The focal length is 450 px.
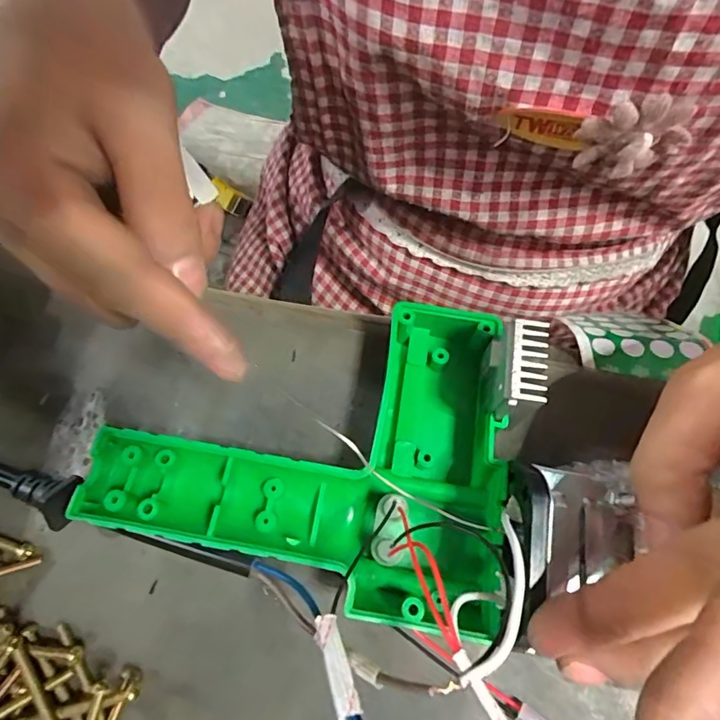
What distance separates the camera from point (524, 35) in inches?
6.06

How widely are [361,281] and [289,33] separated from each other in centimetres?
16.5

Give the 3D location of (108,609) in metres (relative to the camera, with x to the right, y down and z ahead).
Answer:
(-0.098, 0.097, 0.175)

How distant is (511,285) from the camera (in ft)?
0.907

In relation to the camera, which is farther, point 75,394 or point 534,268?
point 534,268

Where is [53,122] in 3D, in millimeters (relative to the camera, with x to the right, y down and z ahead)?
(-79, -61, 115)

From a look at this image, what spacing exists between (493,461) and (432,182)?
0.148 meters

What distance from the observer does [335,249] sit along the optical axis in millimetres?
325

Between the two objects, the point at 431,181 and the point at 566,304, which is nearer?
the point at 431,181

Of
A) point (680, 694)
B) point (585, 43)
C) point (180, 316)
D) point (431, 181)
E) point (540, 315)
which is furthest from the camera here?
point (540, 315)

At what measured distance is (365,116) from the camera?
0.668 ft

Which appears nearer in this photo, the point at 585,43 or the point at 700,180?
the point at 585,43

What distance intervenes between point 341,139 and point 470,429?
0.533ft

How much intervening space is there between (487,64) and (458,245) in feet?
0.363

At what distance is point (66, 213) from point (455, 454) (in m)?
0.157

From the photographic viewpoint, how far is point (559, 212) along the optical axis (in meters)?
0.232

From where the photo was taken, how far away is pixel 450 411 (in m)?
0.195

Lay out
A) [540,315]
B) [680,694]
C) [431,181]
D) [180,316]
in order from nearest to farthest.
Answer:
1. [680,694]
2. [180,316]
3. [431,181]
4. [540,315]

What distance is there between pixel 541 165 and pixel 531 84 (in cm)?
5.9

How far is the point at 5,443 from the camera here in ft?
0.661

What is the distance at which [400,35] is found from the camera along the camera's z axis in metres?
0.161

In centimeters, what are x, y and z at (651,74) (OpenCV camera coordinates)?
(9.5, -9.3, 14.6)

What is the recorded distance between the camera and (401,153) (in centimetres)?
22.3
